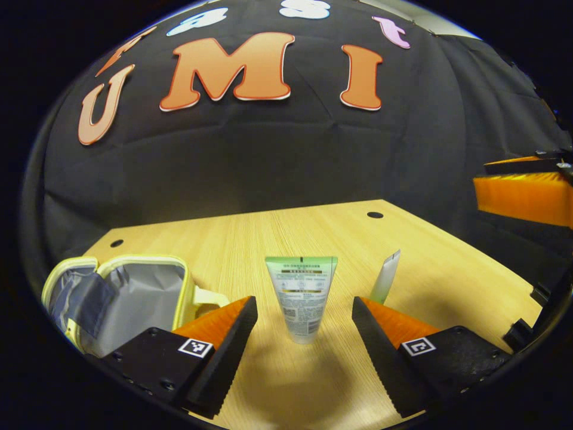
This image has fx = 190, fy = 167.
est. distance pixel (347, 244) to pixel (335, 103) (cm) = 45.6
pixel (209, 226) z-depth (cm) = 54.4
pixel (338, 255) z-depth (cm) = 37.2
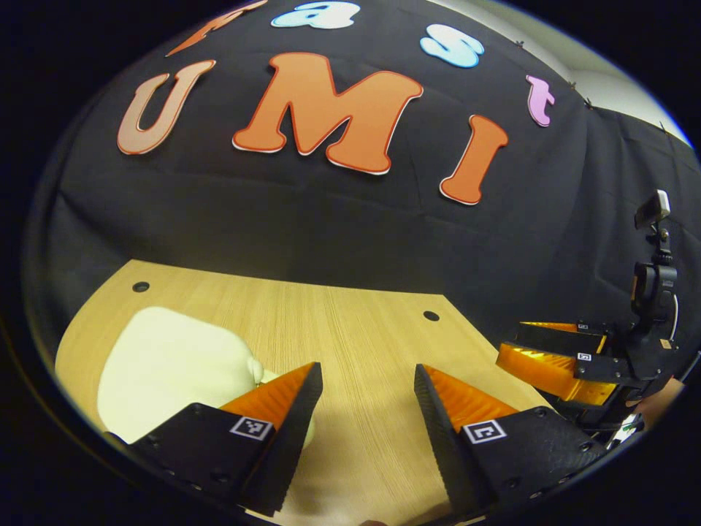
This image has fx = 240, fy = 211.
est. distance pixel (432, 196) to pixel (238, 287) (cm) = 60.2
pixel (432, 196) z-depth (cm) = 55.9
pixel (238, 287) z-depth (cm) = 61.3
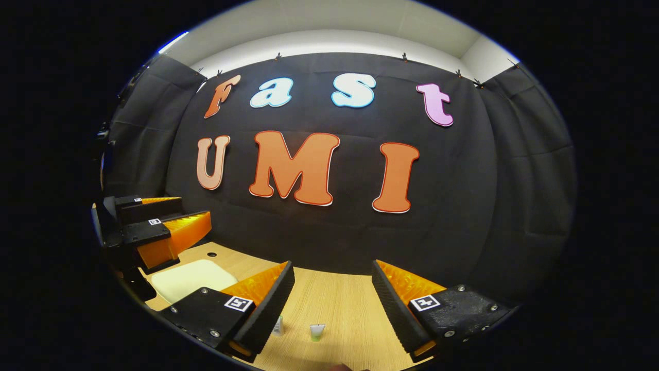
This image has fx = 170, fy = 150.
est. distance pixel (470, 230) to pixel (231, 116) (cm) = 136.3
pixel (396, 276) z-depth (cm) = 10.7
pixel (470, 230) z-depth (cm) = 58.3
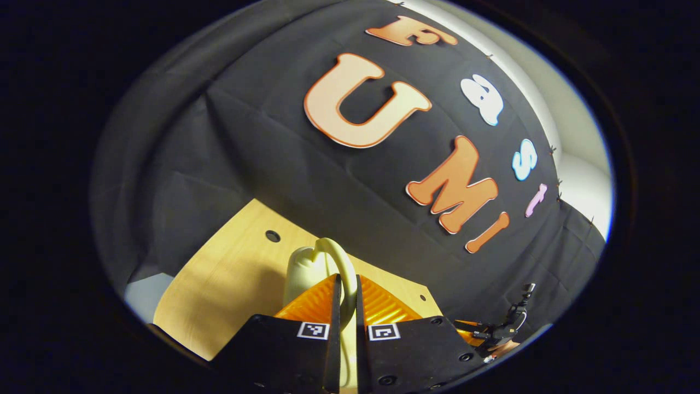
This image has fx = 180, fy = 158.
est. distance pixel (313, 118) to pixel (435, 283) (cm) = 113.4
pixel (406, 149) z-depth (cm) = 51.3
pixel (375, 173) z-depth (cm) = 56.1
